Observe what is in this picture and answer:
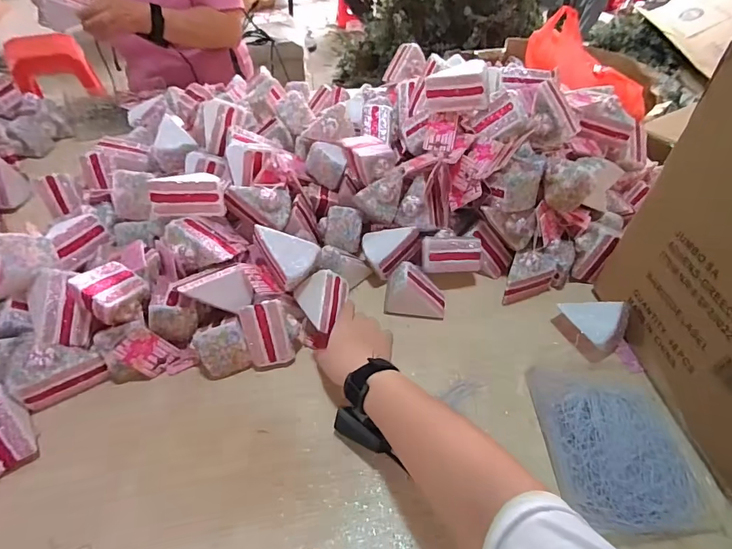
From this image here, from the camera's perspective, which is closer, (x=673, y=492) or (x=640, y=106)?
(x=673, y=492)

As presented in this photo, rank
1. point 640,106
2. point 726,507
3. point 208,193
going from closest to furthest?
point 726,507 < point 208,193 < point 640,106

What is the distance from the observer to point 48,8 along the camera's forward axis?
893mm

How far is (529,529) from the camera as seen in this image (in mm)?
255

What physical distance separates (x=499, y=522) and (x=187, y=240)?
47.5 centimetres

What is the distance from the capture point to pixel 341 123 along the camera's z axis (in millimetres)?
718

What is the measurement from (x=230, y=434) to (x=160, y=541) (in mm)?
118

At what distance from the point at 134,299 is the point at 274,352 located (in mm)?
172

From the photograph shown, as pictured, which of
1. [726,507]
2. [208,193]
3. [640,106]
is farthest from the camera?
[640,106]

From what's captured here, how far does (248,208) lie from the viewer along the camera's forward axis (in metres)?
0.630

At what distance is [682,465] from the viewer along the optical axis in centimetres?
43.5

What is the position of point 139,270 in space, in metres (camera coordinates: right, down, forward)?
(-0.284, -0.002, 0.560)

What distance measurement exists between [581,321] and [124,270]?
0.598 m

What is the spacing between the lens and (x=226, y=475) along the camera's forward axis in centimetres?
45.4

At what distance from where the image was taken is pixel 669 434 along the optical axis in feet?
1.516

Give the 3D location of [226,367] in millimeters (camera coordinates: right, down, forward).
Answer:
(-171, 118, 529)

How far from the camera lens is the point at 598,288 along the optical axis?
2.075ft

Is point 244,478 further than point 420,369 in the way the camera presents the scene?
No

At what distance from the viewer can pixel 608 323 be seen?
524 millimetres

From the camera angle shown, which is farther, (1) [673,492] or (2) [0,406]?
(2) [0,406]

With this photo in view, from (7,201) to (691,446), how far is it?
107.9 cm

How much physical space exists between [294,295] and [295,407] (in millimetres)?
157

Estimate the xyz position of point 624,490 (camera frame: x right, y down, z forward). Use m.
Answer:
(0.284, 0.237, 0.409)
